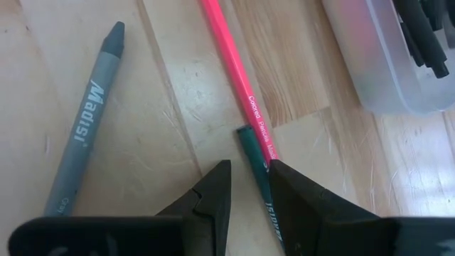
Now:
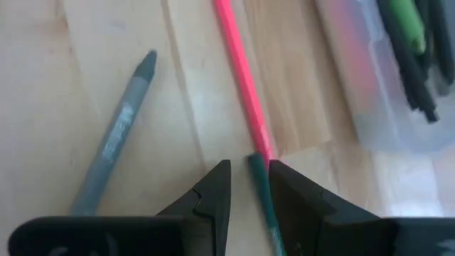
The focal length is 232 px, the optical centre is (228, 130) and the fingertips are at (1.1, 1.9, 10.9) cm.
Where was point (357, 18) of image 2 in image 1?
out of view
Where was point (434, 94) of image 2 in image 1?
[444, 46]
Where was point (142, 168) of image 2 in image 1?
[120, 150]
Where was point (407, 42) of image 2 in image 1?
out of view
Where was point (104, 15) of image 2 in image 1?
out of view
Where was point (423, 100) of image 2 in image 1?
[431, 55]
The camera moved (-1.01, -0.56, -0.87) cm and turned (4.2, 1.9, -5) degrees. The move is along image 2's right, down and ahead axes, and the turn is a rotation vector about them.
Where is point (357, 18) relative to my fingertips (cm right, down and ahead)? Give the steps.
Match in image 1: out of view, so can't triangulate
Estimated depth ≈ 12.3 cm
Right of the camera ≈ 7.0 cm
Down from the camera ≈ -6.0 cm
From the fingertips = (right, down, depth) - fingertips = (7.0, -6.0, 12.3) - (1.1, 1.9, 10.9) = (5.9, -7.9, 1.4) cm
Is that point where the fingertips would close? no
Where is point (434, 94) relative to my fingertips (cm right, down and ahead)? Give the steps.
Match in image 1: (444, 46)
Lens distortion: small
With the camera's turn undone = (444, 46) rotated by (-4.2, -1.9, 5) degrees = (431, 85)
Disparity in y = 85 - 94 = -9 px, too small to triangulate
Estimated depth ≈ 18.9 cm
Right of the camera ≈ 17.1 cm
Down from the camera ≈ -3.0 cm
From the fingertips = (right, down, depth) - fingertips = (17.1, -3.0, 18.9) - (1.1, 1.9, 10.9) = (16.0, -4.9, 8.0) cm
Is that point where the fingertips would close? no
